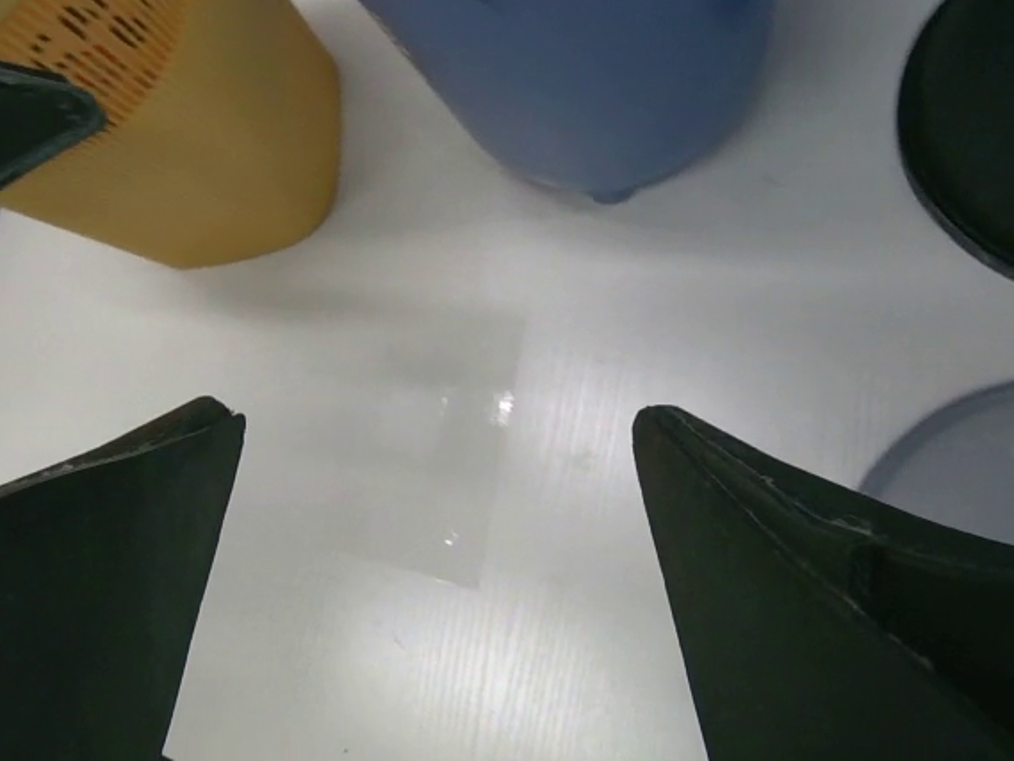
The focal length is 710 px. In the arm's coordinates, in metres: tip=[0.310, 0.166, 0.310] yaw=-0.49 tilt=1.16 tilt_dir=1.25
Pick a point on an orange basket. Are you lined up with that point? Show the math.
Orange basket: at (184, 120)
Where the gripper would land if it went straight down: (632, 482)
Error right in the picture ≈ -0.234 m
Error up in the picture ≈ 0.209 m
Picture right, in the arm's axes = (cos(yaw), sin(yaw)) = (cos(-0.49), sin(-0.49)) = (0.882, -0.471)
Picture up, in the arm's axes = (-sin(yaw), cos(yaw)) = (0.471, 0.882)
Move = error right · picture right + error up · picture up = -0.234 · (0.882, -0.471) + 0.209 · (0.471, 0.882) = (-0.108, 0.295) m
Target = tip + move = (0.310, 0.166) + (-0.108, 0.295) = (0.202, 0.461) m
Distance to move = √((-0.108)² + 0.295²) = 0.314 m
Lined up (within 0.02 m)? 0.314 ≥ 0.02, so no
